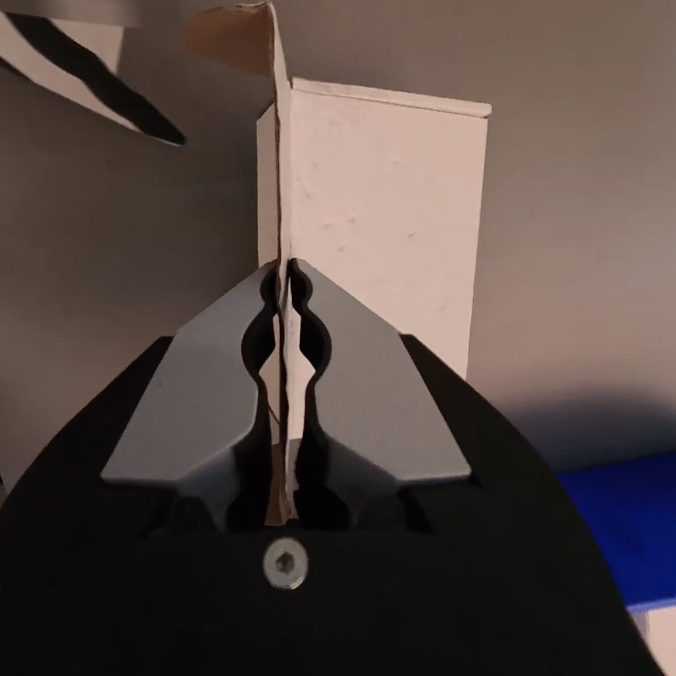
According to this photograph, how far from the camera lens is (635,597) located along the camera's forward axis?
20.6 centimetres

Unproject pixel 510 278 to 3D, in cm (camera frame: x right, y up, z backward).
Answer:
(10.8, 4.1, -26.2)

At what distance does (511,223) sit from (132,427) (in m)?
0.250

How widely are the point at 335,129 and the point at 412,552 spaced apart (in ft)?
0.505

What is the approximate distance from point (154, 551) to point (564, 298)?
11.12 inches

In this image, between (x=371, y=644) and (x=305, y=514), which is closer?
(x=371, y=644)

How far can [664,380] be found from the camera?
0.295 metres

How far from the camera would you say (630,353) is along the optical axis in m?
0.287

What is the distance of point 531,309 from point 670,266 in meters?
0.091

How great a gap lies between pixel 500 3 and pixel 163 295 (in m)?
0.267

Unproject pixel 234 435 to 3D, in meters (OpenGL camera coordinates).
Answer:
(-0.020, -0.018, -0.072)

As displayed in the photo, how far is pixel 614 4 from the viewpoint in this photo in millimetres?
223

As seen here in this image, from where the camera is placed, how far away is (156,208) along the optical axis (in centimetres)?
22.0

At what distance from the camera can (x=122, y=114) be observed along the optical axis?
150 millimetres

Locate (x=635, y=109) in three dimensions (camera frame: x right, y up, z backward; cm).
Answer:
(17.7, 14.0, -24.2)

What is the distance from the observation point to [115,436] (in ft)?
0.226

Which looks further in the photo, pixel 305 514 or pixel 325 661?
pixel 305 514

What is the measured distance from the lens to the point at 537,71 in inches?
8.98

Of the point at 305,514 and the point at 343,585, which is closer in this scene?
the point at 343,585

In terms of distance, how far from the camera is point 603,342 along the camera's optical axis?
282mm

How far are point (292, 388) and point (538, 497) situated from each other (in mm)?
112
